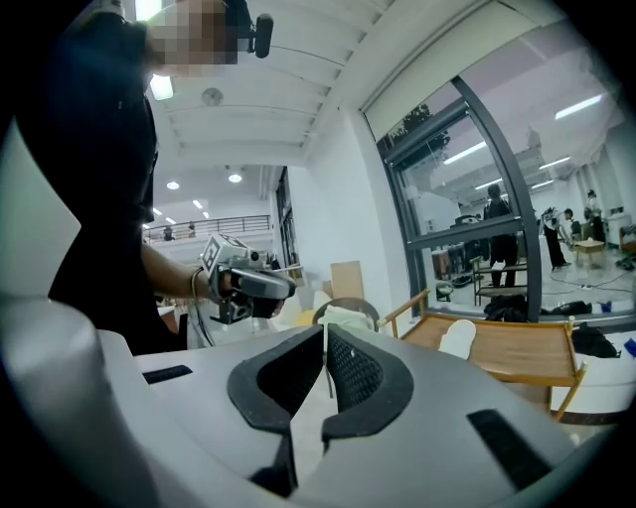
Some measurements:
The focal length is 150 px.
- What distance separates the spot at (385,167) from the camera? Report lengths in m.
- 1.238 metres
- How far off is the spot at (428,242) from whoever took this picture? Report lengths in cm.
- 103.6 centimetres
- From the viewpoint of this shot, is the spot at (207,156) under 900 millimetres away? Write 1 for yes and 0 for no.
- 0
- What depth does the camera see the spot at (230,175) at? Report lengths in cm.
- 470.8 centimetres
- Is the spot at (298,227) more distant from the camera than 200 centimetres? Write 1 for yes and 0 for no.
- 1
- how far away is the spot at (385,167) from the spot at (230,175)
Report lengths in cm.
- 577.4 centimetres
